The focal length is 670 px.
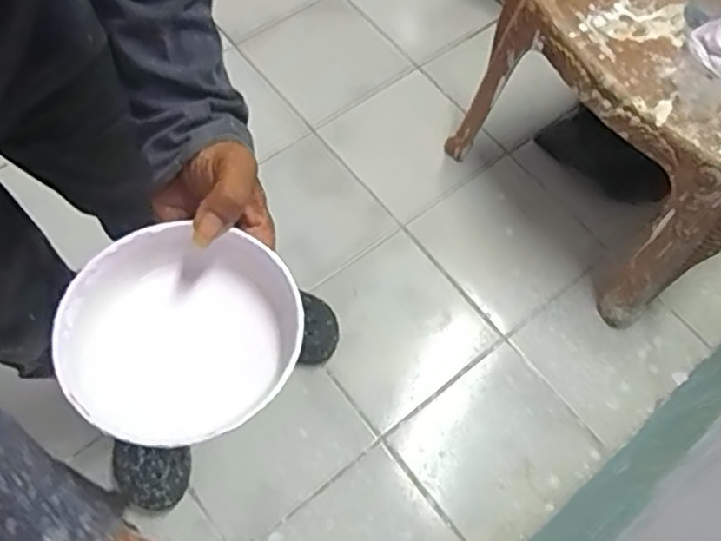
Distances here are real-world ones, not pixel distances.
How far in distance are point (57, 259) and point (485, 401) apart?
0.770 m

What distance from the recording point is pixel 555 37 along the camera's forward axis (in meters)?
1.032

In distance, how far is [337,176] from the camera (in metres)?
1.421

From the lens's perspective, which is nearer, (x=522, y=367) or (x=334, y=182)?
(x=522, y=367)

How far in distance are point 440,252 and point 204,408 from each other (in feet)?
3.286

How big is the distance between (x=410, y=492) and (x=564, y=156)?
0.855m

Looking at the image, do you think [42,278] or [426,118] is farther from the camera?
[426,118]

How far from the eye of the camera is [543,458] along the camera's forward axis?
1.177 metres

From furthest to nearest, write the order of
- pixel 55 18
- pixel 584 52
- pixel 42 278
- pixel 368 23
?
1. pixel 368 23
2. pixel 584 52
3. pixel 42 278
4. pixel 55 18

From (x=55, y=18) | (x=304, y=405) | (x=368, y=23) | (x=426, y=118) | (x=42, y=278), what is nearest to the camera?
(x=55, y=18)

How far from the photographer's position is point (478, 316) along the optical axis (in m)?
1.292

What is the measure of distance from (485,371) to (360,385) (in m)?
0.235

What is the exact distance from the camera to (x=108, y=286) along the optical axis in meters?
0.422

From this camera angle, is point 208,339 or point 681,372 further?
point 681,372

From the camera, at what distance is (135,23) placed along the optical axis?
43.5 cm

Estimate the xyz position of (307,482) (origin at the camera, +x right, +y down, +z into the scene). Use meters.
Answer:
(-0.089, 0.362, 1.152)

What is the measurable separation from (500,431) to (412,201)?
49.8 cm

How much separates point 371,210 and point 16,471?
3.475ft

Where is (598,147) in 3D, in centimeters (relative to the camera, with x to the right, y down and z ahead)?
(54.0, -28.0, 150.2)

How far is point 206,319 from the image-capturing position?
43.3cm

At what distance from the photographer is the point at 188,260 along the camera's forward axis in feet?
1.471

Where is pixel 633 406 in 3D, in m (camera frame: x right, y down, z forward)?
(0.503, 0.251, 1.223)

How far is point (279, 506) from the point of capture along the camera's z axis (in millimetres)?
1135
